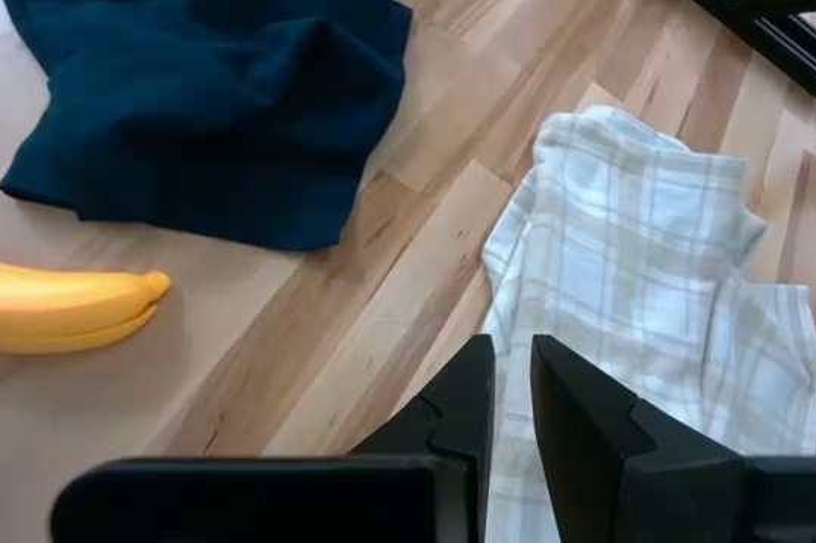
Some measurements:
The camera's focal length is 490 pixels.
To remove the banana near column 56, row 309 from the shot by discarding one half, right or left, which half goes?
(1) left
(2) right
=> 1
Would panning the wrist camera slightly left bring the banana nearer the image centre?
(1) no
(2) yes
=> 2
